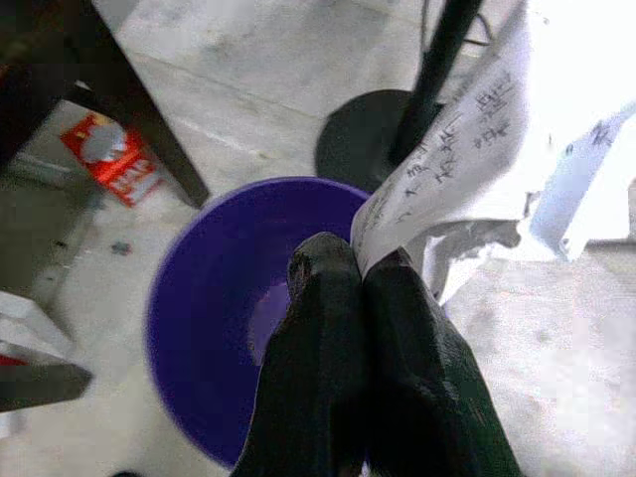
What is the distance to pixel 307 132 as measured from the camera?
0.738 m

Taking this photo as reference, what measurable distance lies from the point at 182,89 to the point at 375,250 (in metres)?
0.774

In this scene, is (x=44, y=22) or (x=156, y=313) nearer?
(x=44, y=22)

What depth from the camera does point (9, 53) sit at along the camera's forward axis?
28.3 cm

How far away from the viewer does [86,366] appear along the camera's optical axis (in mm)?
632

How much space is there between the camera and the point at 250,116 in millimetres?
743

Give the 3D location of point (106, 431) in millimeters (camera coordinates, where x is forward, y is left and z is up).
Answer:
(606, 323, -302)

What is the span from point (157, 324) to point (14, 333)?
1.047ft

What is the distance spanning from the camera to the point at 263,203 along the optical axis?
1.391 feet

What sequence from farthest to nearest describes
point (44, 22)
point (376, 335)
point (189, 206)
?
point (189, 206)
point (44, 22)
point (376, 335)

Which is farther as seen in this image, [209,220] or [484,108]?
[209,220]

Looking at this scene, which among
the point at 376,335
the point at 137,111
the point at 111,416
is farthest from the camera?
the point at 111,416

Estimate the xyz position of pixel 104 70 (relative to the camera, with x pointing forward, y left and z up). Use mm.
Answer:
(377, 203, 155)

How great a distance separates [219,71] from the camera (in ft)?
2.512

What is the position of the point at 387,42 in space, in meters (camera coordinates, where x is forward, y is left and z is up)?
(0.799, -0.136, 0.382)

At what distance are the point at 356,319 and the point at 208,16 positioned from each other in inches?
35.03

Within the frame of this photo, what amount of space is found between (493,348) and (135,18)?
35.60 inches

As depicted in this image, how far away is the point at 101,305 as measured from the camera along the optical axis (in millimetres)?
663

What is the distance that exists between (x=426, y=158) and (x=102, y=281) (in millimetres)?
713

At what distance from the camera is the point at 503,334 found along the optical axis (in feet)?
2.147

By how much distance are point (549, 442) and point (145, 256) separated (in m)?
0.718

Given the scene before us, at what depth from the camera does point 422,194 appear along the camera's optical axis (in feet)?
0.270
